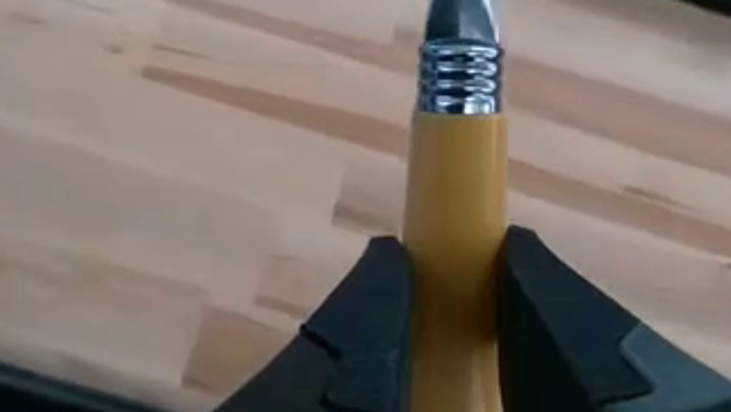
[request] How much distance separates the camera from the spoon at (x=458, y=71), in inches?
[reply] Somewhere near 3.8 in.
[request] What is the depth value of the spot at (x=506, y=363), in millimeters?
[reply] I'd say 82 mm.
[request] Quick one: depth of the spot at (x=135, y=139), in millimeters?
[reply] The spot at (x=135, y=139) sits about 366 mm away.
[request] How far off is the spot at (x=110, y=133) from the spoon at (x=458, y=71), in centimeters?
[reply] They're about 30.2 cm apart.
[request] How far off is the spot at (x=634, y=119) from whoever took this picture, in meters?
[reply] 0.401 m.
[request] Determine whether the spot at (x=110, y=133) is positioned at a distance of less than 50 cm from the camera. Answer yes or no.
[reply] yes
